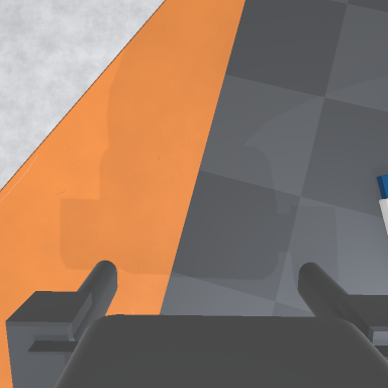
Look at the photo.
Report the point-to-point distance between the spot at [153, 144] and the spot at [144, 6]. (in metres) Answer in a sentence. The segment joining the spot at [153, 144] and the spot at [144, 6] has a length of 0.991 m.
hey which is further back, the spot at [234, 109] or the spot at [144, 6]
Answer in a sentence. Between the spot at [234, 109] and the spot at [144, 6], the object deeper in the scene is the spot at [144, 6].
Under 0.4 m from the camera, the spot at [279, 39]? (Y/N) Y.
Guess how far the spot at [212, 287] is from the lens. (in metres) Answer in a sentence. The camera sees the spot at [212, 287] at a depth of 0.160 m.
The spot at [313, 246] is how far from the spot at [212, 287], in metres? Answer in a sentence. Measured point to point, the spot at [212, 287] and the spot at [313, 246] are 0.057 m apart.
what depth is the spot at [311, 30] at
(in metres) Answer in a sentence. The z-distance from the camera to the spot at [311, 30] is 0.174 m.
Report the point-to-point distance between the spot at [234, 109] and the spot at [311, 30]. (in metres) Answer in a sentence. The straight-line distance between the spot at [234, 109] and the spot at [311, 30] is 0.063 m.
